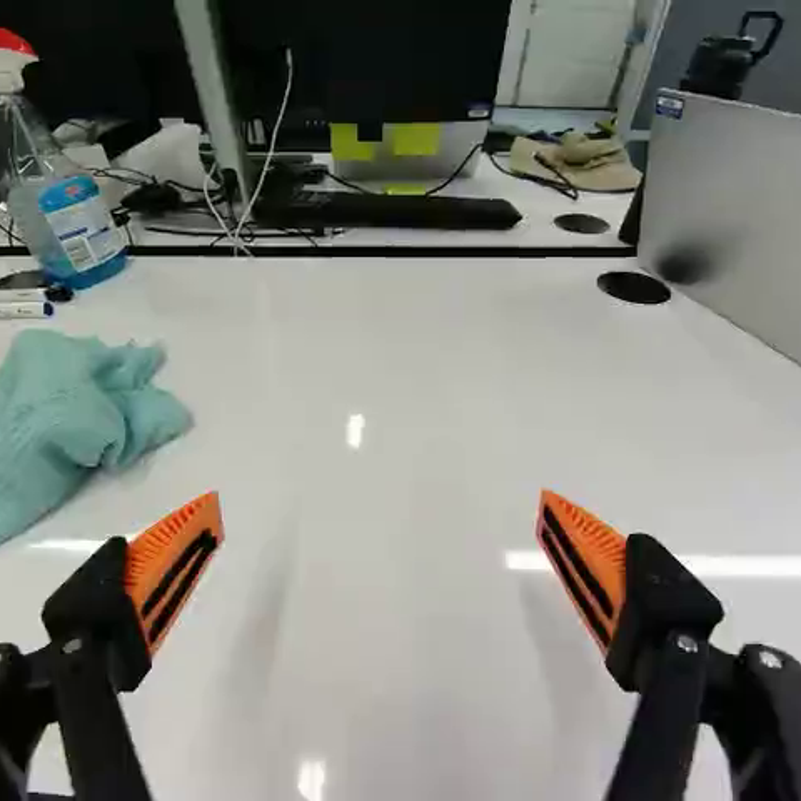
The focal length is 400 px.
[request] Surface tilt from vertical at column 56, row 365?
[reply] about 83 deg
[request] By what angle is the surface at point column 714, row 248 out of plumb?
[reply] about 16 deg
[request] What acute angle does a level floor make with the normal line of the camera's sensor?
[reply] about 40 deg
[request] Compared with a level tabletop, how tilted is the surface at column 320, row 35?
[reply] about 89 deg
